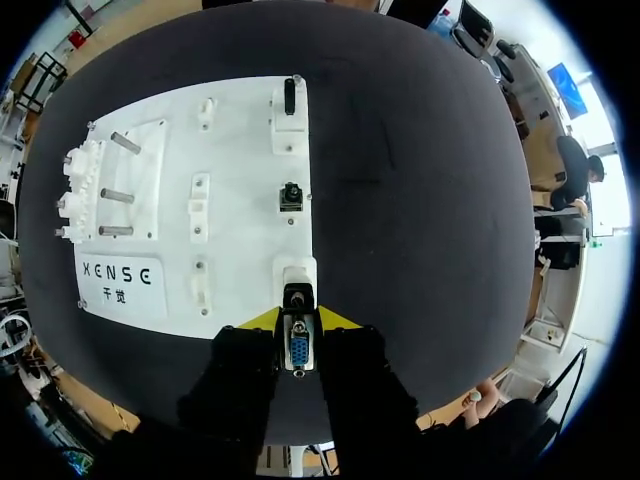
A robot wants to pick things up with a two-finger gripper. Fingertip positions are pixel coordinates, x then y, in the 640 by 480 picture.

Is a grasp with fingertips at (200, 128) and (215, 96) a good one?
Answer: Yes

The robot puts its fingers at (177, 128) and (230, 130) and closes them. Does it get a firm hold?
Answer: No

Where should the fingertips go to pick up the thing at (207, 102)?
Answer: [[193, 112], [223, 113]]

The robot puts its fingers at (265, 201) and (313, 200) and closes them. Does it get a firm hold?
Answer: Yes

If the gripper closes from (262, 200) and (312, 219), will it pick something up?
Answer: Yes

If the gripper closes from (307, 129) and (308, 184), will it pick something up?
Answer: No

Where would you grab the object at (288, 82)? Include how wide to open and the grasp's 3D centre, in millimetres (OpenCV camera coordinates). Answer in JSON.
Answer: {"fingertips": [[264, 108], [313, 110]], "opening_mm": 39, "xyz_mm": [-16, -100, 148]}

